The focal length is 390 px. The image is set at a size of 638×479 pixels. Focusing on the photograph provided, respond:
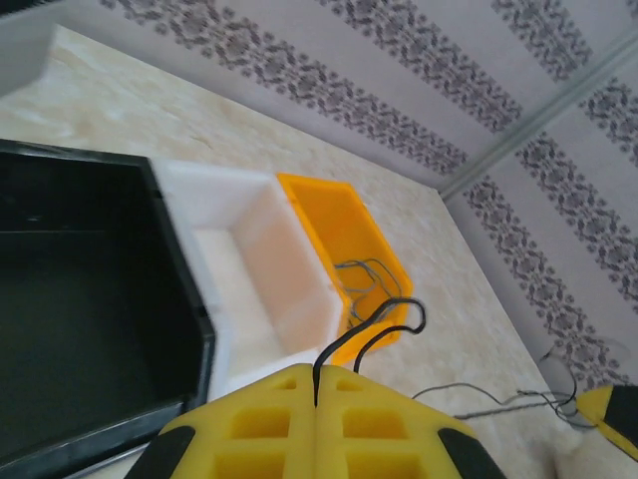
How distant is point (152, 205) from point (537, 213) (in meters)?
0.741

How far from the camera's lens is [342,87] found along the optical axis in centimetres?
60.8

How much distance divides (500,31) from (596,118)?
0.267 m

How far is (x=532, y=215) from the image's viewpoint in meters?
0.765

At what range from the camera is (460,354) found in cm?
54.7

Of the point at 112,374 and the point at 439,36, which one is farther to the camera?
the point at 439,36

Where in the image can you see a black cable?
[363, 324]

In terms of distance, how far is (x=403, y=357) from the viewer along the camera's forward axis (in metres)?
0.462

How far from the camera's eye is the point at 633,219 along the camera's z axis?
25.34 inches

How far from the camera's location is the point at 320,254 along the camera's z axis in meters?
0.337

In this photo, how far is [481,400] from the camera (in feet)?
1.684

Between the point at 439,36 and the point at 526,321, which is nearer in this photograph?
the point at 439,36

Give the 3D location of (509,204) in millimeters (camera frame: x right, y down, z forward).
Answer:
(406, -80, 803)

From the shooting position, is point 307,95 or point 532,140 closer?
point 307,95

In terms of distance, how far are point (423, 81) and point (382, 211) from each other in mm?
223

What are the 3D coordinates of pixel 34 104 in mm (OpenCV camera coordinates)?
(-245, -122, 341)

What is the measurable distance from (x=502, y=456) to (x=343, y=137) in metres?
0.529

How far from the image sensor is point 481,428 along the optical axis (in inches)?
18.78
